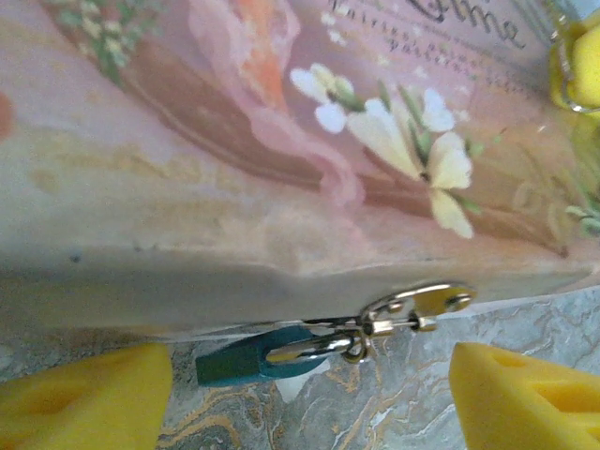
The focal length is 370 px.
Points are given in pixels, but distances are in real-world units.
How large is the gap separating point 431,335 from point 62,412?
139mm

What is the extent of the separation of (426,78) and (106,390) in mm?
84

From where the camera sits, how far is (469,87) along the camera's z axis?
78 millimetres

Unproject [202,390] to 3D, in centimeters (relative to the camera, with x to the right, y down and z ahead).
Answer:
(-3.1, 4.9, 10.9)

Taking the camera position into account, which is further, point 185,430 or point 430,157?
point 185,430

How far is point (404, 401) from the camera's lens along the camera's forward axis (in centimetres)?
14.0

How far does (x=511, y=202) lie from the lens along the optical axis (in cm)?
6.8

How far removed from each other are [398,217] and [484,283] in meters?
0.024

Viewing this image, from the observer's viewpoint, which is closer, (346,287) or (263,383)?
(346,287)

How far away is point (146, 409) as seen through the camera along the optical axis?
0.266 ft

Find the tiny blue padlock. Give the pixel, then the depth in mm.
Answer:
(246, 358), 83 mm

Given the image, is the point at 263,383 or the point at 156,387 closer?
the point at 156,387

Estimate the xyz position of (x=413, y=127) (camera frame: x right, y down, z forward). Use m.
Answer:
(0.019, -0.017, 0.063)

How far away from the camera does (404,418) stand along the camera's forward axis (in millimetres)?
138

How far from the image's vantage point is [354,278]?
0.046 metres

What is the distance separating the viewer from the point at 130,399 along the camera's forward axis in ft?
0.245

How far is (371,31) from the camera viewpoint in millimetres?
68

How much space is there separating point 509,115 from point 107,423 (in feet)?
0.339
